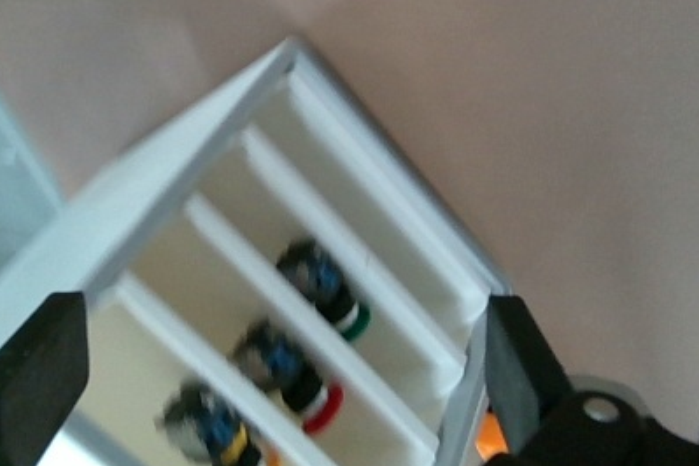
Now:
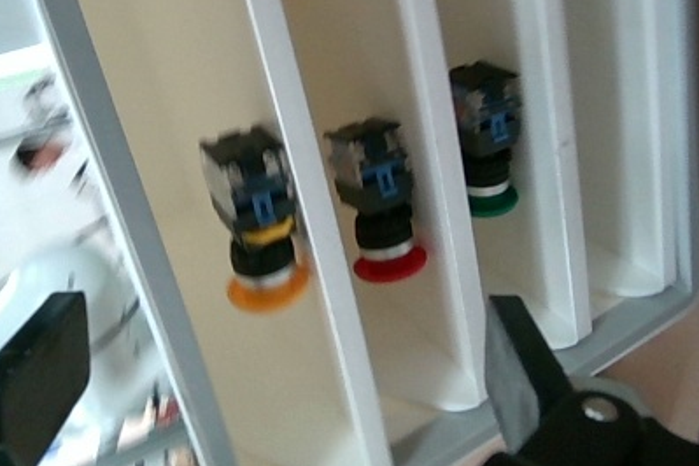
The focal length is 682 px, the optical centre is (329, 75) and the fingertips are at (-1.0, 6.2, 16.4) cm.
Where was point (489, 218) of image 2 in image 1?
[361, 335]
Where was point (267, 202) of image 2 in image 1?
[221, 426]
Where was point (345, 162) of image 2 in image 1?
[252, 365]
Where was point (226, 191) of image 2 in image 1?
[193, 438]
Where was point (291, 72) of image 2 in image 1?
[190, 333]
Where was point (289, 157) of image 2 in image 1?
[219, 384]
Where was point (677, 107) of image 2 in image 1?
[411, 192]
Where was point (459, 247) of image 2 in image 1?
[356, 369]
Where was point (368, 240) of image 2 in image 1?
[299, 405]
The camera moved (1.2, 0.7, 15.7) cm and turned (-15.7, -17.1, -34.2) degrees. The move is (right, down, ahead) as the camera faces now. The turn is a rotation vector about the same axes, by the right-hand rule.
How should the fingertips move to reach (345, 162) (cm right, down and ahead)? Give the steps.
Same point in image 1: (252, 365)
Lens distortion: small, but there's too little parallax to triangulate reliably
Depth ≈ 34.4 cm
Right of the camera = (x - centre x) * depth / focal length = (345 - 329) * 34.4 / 682 = 0.8 cm
Down from the camera = (y - centre y) * depth / focal length = (162 - 75) * 34.4 / 682 = 4.4 cm
Offset = (right, down, depth) - fingertips = (0.8, 4.4, 34.4) - (-1.0, 6.2, 16.4) = (1.8, -1.8, 18.0) cm
Would the fingertips close on that exact spot? no
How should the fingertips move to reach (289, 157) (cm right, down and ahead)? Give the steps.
Same point in image 1: (219, 384)
Lens distortion: small, but there's too little parallax to triangulate reliably
Depth ≈ 26.0 cm
Right of the camera = (x - centre x) * depth / focal length = (289 - 329) * 26.0 / 682 = -1.5 cm
Down from the camera = (y - centre y) * depth / focal length = (157 - 75) * 26.0 / 682 = 3.1 cm
Offset = (right, down, depth) - fingertips = (-1.5, 3.1, 26.0) - (-1.0, 6.2, 16.4) = (-0.5, -3.1, 9.6) cm
Would the fingertips close on that exact spot? no
